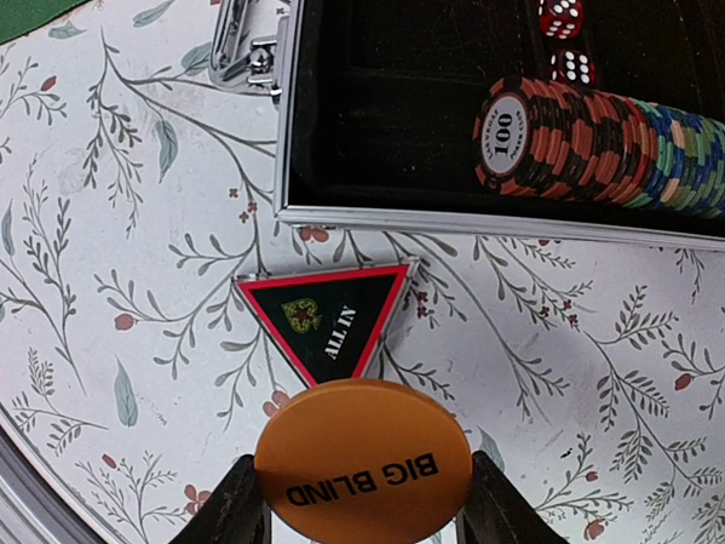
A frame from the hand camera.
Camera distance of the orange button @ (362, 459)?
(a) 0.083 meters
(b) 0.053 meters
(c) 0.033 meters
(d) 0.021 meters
(a)

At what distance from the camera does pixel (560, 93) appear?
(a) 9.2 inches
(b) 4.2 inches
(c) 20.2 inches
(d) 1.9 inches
(b)

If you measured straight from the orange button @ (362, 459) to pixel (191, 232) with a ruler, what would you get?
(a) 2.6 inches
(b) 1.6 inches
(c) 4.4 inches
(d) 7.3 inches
(c)

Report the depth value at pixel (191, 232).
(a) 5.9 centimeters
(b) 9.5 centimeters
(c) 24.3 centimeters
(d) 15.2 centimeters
(d)

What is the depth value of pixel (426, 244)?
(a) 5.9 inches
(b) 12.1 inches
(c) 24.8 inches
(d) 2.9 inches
(a)

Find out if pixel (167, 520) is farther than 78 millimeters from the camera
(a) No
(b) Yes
(b)

